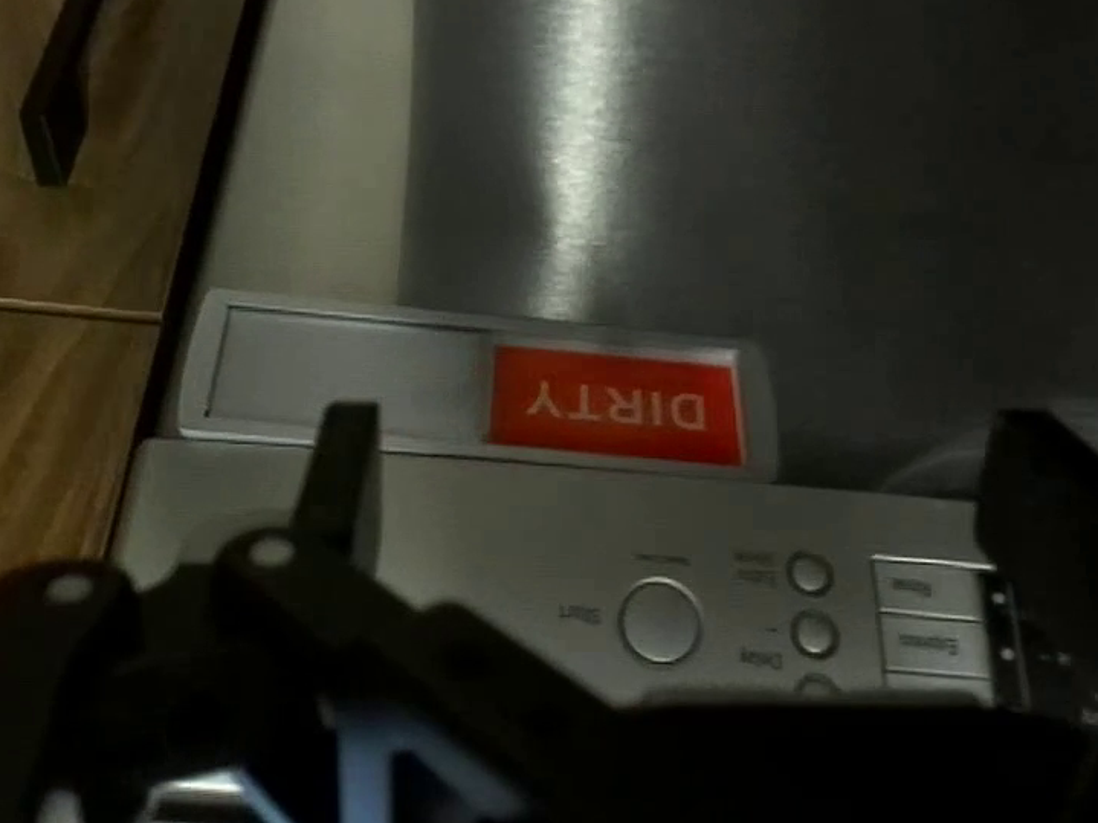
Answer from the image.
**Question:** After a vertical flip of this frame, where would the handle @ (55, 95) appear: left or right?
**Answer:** left

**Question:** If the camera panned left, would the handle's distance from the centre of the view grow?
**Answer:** no

